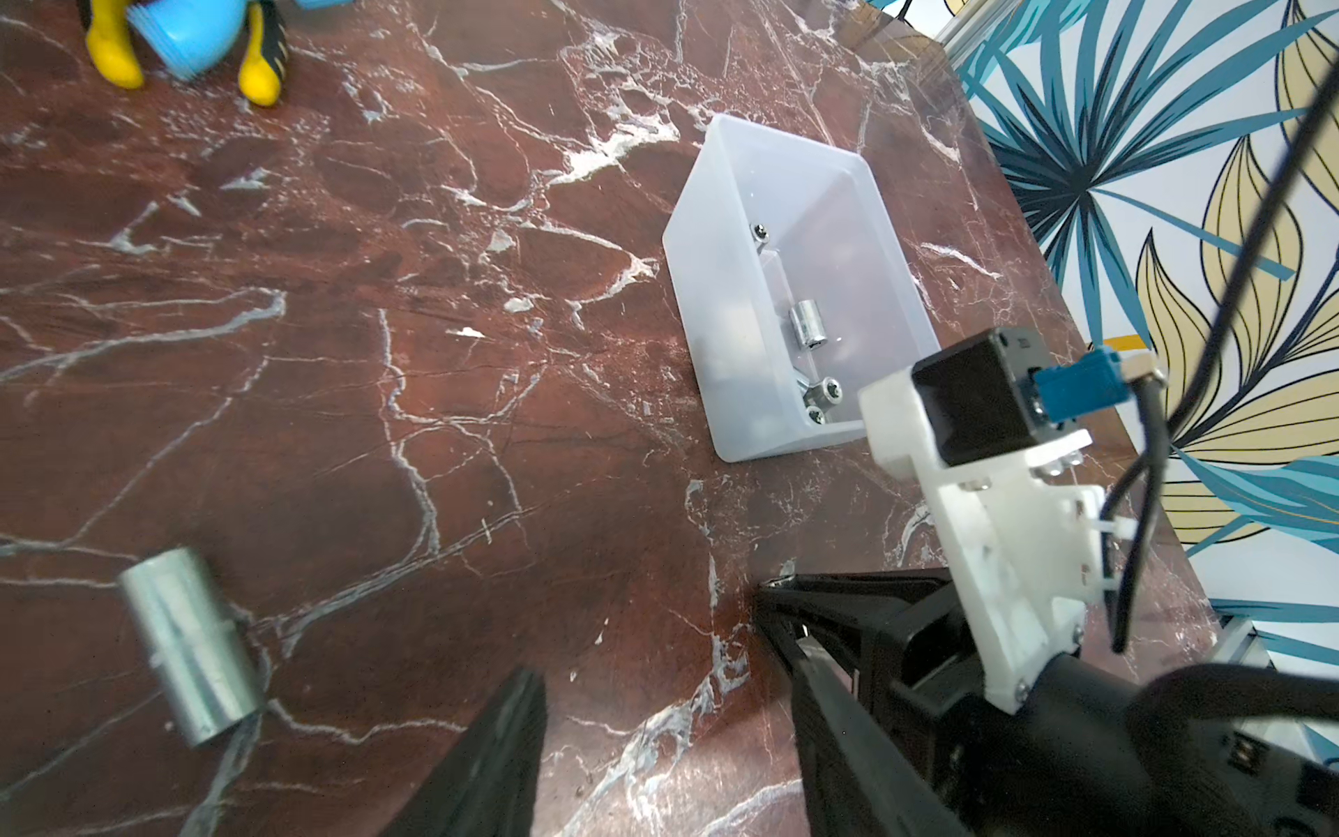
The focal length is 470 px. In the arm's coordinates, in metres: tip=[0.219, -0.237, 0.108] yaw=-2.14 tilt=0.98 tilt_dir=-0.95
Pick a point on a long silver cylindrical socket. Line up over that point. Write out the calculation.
Long silver cylindrical socket: pixel (202, 667)
Spot straight below the gripper: (538, 660)
Gap right in the image ≈ -0.092 m
Gap up in the image ≈ 0.001 m
Image right, in the arm's axes = (cos(yaw), sin(yaw)) = (cos(-2.14), sin(-2.14)) = (-0.539, -0.842)
Image up, in the arm's axes = (-sin(yaw), cos(yaw)) = (0.842, -0.539)
Move = gap right · image right + gap up · image up = -0.092 · (-0.539, -0.842) + 0.001 · (0.842, -0.539) = (0.050, 0.077) m
Goal = tip + move = (0.219, -0.237) + (0.050, 0.077) = (0.269, -0.160) m
Distance to move = √(0.050² + 0.077²) = 0.092 m
Lined up to begin with (within 0.02 m)? 0.092 ≥ 0.02, so no
